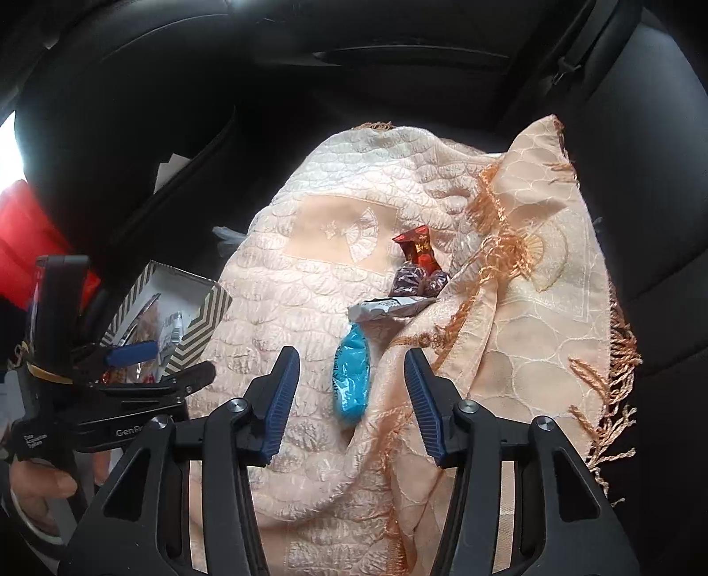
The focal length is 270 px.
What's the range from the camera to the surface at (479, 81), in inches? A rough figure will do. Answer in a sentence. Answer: The depth of the surface at (479, 81) is 14 inches.
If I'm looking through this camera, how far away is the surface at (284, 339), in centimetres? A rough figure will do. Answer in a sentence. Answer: Looking through the camera, the surface at (284, 339) is about 26 centimetres away.
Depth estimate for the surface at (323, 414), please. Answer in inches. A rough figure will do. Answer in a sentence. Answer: Along the camera's viewing axis, the surface at (323, 414) is 8 inches out.
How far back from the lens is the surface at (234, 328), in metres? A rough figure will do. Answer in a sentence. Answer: Looking through the camera, the surface at (234, 328) is about 0.28 metres away.
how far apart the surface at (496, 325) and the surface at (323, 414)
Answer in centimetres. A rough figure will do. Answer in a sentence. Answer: As the crow flies, the surface at (496, 325) to the surface at (323, 414) is 16 centimetres.
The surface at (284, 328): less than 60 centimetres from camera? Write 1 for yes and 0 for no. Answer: 1
